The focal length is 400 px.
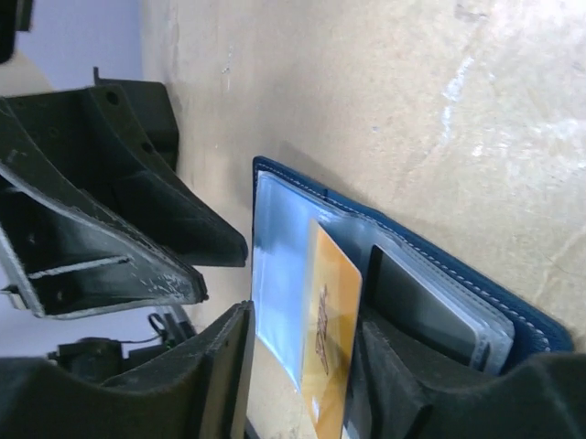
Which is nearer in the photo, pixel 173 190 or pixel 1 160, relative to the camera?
pixel 1 160

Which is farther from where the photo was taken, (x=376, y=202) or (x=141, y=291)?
(x=141, y=291)

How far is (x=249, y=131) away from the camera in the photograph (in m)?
0.258

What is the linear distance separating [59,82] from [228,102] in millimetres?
515

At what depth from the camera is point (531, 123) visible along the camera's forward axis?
9.3cm

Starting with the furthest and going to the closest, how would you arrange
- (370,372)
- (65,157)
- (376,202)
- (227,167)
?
1. (227,167)
2. (65,157)
3. (376,202)
4. (370,372)

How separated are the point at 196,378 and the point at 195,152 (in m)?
0.336

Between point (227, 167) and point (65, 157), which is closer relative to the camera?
point (65, 157)

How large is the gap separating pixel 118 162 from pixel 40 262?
0.061 metres

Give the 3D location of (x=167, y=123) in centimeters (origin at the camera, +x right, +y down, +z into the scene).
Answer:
(-14.2, -10.8, 45.4)

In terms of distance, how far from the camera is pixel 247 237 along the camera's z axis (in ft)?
0.910

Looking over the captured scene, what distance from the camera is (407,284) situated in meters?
0.121

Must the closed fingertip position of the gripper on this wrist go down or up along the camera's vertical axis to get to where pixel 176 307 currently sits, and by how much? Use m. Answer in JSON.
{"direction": "down", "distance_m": 0.101}

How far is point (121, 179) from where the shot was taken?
0.212m

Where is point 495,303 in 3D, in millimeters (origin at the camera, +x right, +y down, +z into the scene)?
(53, 22, 101)

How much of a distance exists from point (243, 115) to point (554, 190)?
0.683ft

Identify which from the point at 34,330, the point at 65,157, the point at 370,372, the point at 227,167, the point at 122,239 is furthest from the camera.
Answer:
the point at 34,330

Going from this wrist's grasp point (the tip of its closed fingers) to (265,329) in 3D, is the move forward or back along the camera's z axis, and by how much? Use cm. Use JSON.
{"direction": "forward", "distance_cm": 6.1}

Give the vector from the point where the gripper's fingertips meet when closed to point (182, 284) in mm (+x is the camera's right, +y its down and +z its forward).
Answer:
(-49, -1, 19)

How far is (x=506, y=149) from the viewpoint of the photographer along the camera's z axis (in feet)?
0.326

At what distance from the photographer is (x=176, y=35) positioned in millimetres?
424

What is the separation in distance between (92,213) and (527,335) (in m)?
0.163

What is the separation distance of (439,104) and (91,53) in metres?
0.706

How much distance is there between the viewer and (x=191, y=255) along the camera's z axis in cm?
21.0

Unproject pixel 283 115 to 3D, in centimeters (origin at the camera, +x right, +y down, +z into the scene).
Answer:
(-0.5, -5.5, 21.2)

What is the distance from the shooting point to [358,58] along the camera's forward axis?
15.0cm

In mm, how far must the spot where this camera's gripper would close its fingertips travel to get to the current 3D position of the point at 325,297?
10
